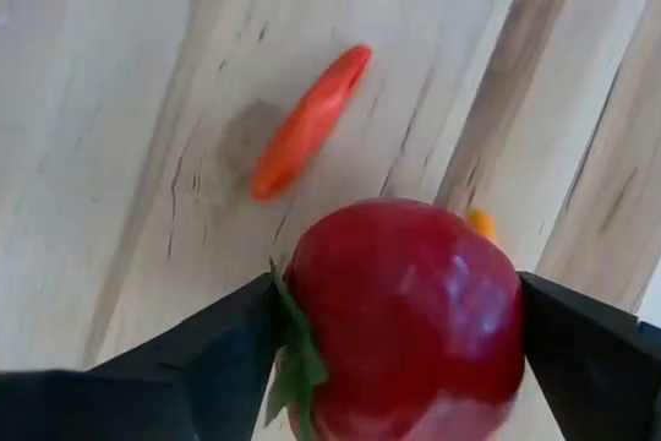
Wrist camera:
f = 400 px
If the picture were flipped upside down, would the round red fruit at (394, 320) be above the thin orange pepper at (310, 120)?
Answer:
Yes
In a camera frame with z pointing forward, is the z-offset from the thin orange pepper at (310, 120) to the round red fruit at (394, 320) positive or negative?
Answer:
Negative
